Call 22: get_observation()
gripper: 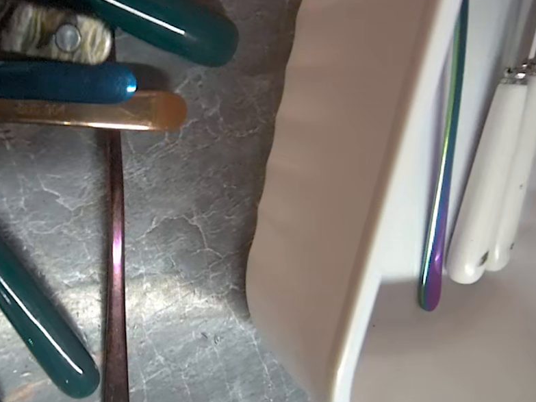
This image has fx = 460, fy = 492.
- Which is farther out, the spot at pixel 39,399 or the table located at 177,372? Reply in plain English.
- Comparing the table located at 177,372 and the spot at pixel 39,399, the more distant object is the table located at 177,372.
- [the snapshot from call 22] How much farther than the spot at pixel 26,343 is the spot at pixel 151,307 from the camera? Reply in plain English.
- Along the viewing axis, the spot at pixel 151,307 lies beyond the spot at pixel 26,343 by 1.4 inches.
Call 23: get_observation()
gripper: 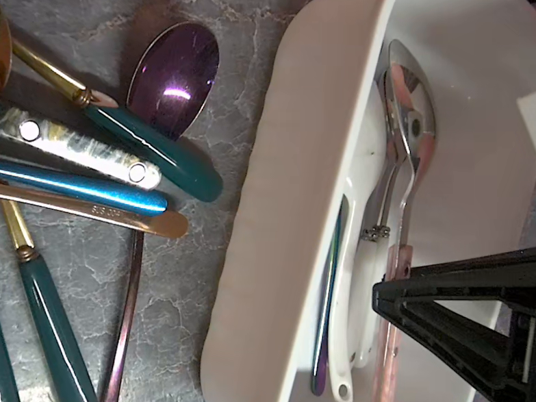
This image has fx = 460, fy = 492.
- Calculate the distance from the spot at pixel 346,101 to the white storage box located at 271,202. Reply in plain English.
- The spot at pixel 346,101 and the white storage box located at 271,202 sit about 2.1 inches from each other.
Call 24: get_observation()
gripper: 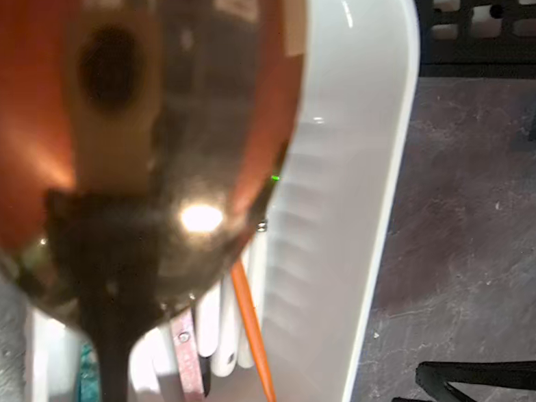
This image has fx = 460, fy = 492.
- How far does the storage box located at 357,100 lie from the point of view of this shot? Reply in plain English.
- The storage box located at 357,100 sits 9.5 inches from the camera.
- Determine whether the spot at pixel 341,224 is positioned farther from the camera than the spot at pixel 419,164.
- no
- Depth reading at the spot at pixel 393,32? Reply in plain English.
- The spot at pixel 393,32 has a depth from the camera of 8.6 inches.
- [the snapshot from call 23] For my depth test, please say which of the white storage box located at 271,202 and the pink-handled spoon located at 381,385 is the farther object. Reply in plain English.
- Looking at the white storage box located at 271,202 and the pink-handled spoon located at 381,385, the one further back is the pink-handled spoon.
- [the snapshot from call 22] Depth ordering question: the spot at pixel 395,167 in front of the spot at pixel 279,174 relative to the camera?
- yes
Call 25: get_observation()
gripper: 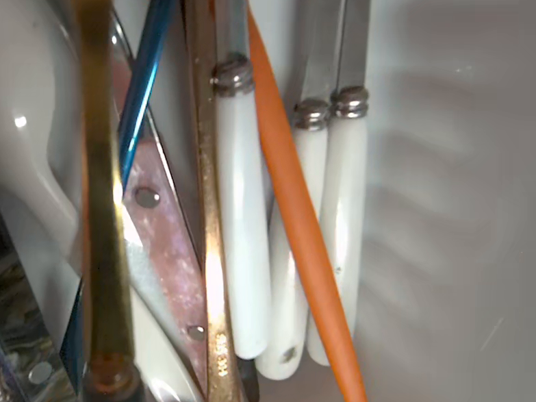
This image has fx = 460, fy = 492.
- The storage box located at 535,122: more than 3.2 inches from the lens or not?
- yes
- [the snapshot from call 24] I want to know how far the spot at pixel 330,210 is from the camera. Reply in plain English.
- Seen from the camera, the spot at pixel 330,210 lies at a depth of 10.0 inches.
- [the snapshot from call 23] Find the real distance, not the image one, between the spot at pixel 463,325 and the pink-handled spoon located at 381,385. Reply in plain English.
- The distance of the spot at pixel 463,325 from the pink-handled spoon located at 381,385 is about 3.1 inches.
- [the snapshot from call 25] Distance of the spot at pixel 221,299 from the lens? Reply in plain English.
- The camera depth at the spot at pixel 221,299 is 5.0 inches.
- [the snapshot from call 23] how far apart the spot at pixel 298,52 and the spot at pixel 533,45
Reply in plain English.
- The vector from the spot at pixel 298,52 to the spot at pixel 533,45 has a length of 5.1 inches.
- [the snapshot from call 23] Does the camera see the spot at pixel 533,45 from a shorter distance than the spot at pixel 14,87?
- no
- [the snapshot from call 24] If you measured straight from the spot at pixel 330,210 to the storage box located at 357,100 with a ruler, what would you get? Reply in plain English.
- In the real scene, the spot at pixel 330,210 and the storage box located at 357,100 are separated by 2.0 inches, point to point.
